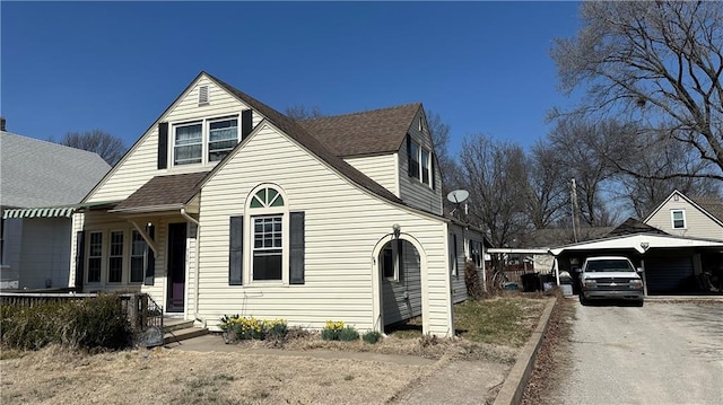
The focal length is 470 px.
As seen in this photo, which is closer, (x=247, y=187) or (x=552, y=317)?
(x=247, y=187)

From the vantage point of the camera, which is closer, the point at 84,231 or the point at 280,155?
the point at 280,155

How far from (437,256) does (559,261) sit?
62.7 feet

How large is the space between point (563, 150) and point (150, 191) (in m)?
41.7

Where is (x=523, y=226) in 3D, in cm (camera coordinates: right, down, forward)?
(1427, 209, 4172)

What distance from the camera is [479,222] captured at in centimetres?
3903

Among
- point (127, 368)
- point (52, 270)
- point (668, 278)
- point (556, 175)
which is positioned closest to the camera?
point (127, 368)

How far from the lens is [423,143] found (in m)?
16.4

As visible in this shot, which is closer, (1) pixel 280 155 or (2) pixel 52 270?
(1) pixel 280 155

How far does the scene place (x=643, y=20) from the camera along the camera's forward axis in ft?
64.0

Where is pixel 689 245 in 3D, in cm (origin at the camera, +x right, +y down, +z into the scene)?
(1402, 183, 2025)

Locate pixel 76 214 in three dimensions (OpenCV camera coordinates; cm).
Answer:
(-858, 37, 1426)

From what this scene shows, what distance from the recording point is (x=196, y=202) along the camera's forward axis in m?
11.5

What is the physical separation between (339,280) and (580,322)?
8035mm

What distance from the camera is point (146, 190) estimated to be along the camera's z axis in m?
13.0

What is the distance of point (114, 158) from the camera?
46.6m

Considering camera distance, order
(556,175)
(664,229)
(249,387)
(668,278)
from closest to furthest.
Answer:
(249,387)
(668,278)
(664,229)
(556,175)

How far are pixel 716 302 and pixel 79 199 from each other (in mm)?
25911

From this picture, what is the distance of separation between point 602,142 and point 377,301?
32.9m

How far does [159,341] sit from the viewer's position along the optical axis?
925 cm

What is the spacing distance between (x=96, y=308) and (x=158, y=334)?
4.02 ft

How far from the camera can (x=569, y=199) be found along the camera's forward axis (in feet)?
151

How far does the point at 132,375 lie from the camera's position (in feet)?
23.5
